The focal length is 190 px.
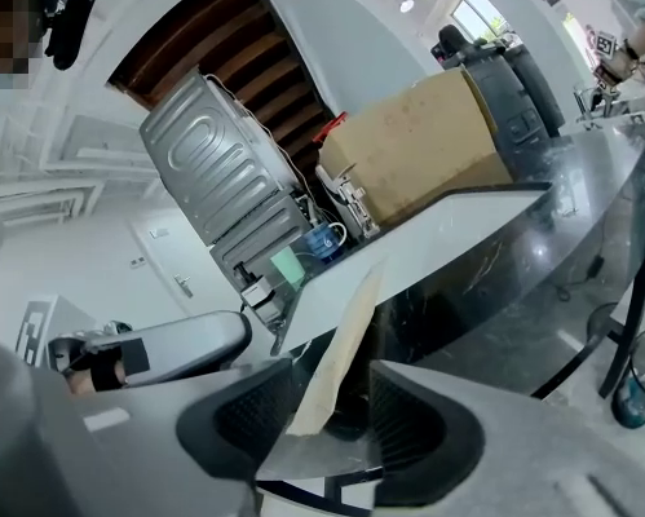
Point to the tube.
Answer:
(340, 340)

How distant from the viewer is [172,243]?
7.502ft

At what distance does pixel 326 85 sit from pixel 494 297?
2.284 m

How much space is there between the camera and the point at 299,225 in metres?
0.817

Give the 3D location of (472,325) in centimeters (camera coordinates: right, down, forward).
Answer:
(10.9, 4.8, 11.5)

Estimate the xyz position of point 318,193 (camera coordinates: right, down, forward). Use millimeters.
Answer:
(-41, -643, 1874)

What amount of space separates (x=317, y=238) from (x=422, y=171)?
366mm

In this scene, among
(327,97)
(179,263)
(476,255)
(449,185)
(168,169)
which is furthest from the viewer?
(179,263)

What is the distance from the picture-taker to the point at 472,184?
0.364 m

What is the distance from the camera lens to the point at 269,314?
21.78 inches

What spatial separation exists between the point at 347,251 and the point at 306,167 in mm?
2158

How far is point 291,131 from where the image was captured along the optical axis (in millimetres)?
1855

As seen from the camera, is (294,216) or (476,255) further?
(294,216)

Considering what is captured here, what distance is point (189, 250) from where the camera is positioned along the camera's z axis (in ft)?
8.229

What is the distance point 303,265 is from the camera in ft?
1.826

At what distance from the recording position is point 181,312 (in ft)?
6.344

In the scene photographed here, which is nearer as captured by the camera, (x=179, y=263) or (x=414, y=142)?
(x=414, y=142)

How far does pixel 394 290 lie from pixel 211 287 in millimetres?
2882
